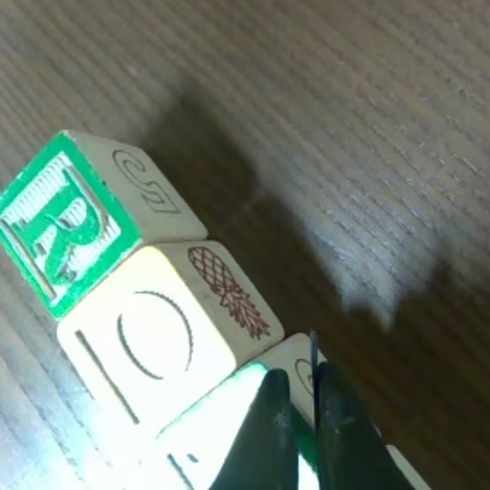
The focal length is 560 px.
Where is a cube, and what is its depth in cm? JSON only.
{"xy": [92, 204], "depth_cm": 11.2}
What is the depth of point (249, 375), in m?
0.102
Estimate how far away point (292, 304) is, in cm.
13.0
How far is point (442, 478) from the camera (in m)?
0.119
